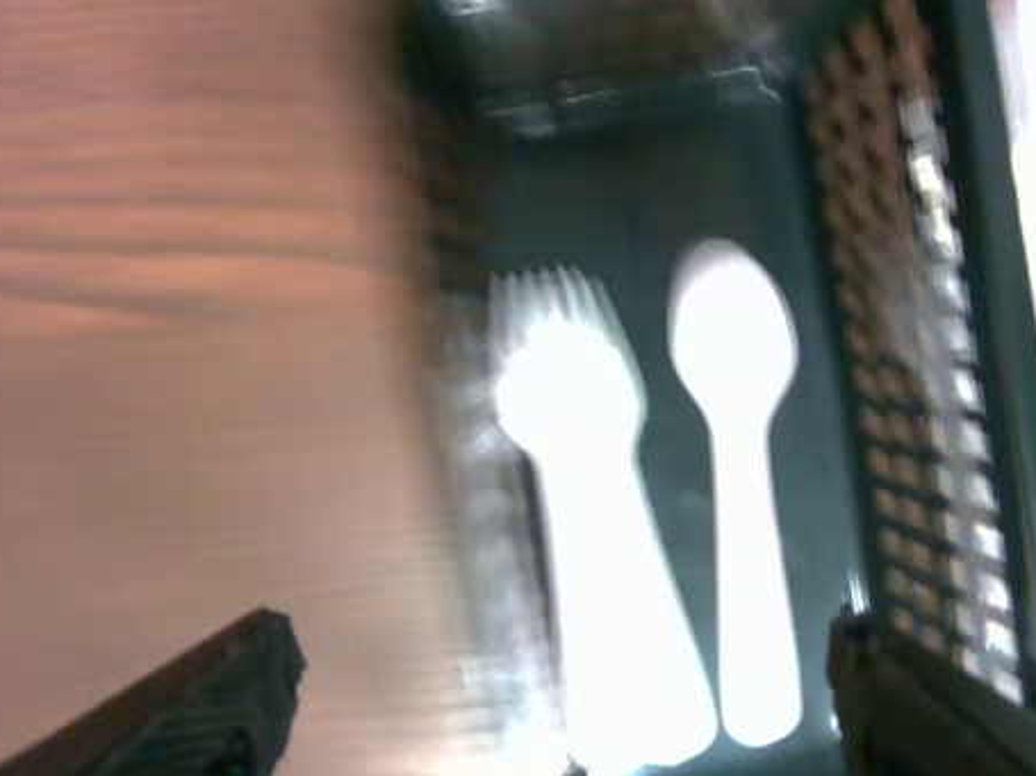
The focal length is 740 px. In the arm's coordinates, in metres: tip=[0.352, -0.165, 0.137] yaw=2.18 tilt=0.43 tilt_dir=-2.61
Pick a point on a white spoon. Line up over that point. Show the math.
White spoon: pixel (736, 481)
Spot straight below the gripper: (536, 480)
Error right in the picture ≈ 0.065 m
Error up in the picture ≈ 0.001 m
Picture right, in the arm's axes = (cos(yaw), sin(yaw)) = (cos(2.18), sin(2.18)) = (-0.572, 0.820)
Picture up, in the arm's axes = (-sin(yaw), cos(yaw)) = (-0.820, -0.572)
Move = error right × picture right + error up × picture up = 0.065 × (-0.572, 0.820) + 0.001 × (-0.820, -0.572) = (-0.038, 0.053) m
New position = tip + move = (0.352, -0.165) + (-0.038, 0.053) = (0.314, -0.112) m
Length of the move = √((-0.038)² + 0.053²) = 0.065 m
Lined up already (within 0.02 m)? 0.065 ≥ 0.02, so no
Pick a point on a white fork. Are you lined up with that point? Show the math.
White fork: pixel (595, 538)
Spot straight below the gripper: (536, 480)
Error right in the picture ≈ 0.020 m
Error up in the picture ≈ -0.019 m
Picture right, in the arm's axes = (cos(yaw), sin(yaw)) = (cos(2.18), sin(2.18)) = (-0.572, 0.820)
Picture up, in the arm's axes = (-sin(yaw), cos(yaw)) = (-0.820, -0.572)
Move = error right × picture right + error up × picture up = 0.020 × (-0.572, 0.820) + (-0.019) × (-0.820, -0.572) = (0.004, 0.027) m
New position = tip + move = (0.352, -0.165) + (0.004, 0.027) = (0.356, -0.138) m
Length of the move = √(0.004² + 0.027²) = 0.027 m
Lined up (within 0.02 m)? 0.027 ≥ 0.02, so no
